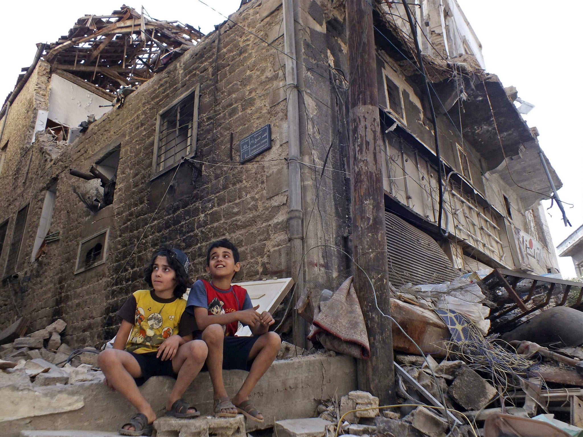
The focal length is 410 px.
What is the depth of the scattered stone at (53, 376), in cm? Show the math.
Edges: (34, 379), (68, 375)
Physical size ≈ 21.0 cm
Apparent size = √((68 - 34)² + (379 - 375)²) = 34 px
Depth = focal length · physical size / apparent size = 410 · 21.0 / 34 = 253.2 cm
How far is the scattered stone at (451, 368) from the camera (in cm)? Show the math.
Edges: (439, 364), (465, 364)
Physical size ≈ 22.6 cm
Apparent size = 465 - 439 = 26 px
Depth = focal length · physical size / apparent size = 410 · 22.6 / 26 = 356.4 cm
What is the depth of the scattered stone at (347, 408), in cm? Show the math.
Edges: (347, 395), (351, 423)
Physical size ≈ 21.2 cm
Apparent size = √((351 - 347)² + (423 - 395)²) = 28 px
Depth = focal length · physical size / apparent size = 410 · 21.2 / 28 = 310.4 cm
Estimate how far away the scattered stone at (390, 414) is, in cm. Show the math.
Edges: (381, 413), (400, 417)
Physical size ≈ 14.2 cm
Apparent size = √((400 - 381)² + (417 - 413)²) = 19 px
Depth = focal length · physical size / apparent size = 410 · 14.2 / 19 = 306.4 cm
